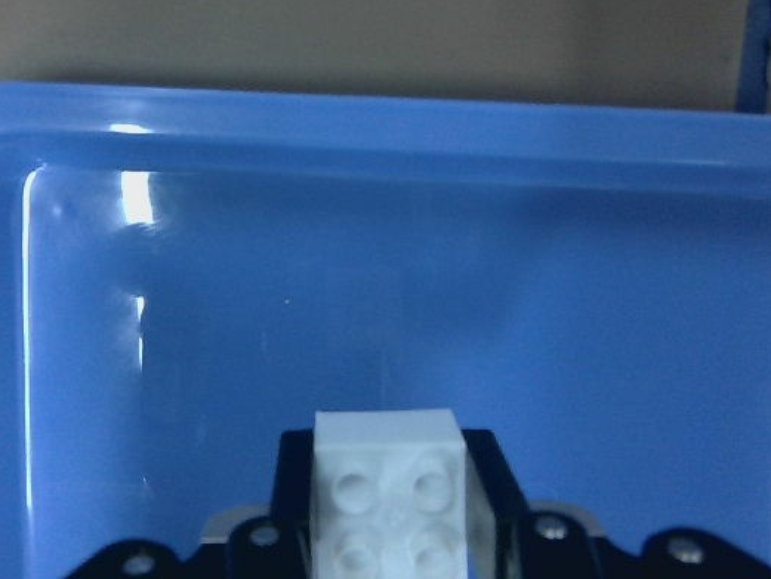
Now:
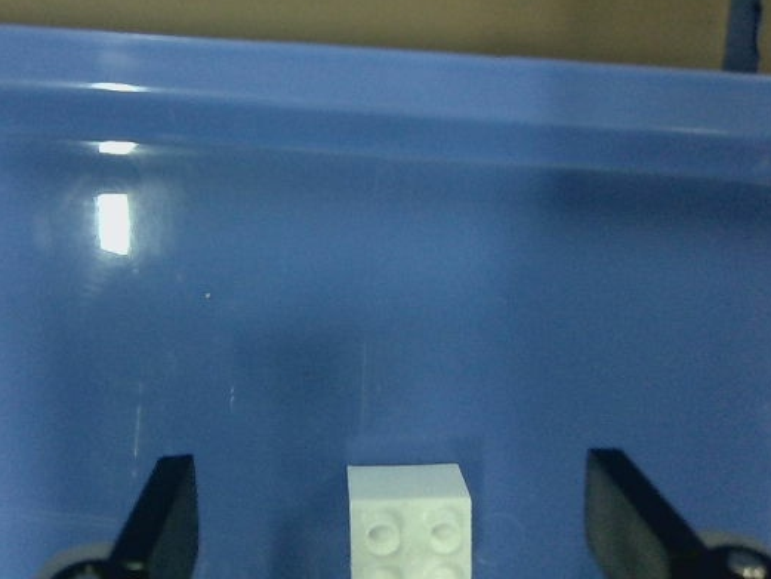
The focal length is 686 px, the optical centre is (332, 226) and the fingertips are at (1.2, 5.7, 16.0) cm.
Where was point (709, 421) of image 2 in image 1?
[713, 399]
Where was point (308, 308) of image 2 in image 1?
[346, 307]
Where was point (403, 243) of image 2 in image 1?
[430, 253]
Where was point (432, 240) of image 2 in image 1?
[457, 250]
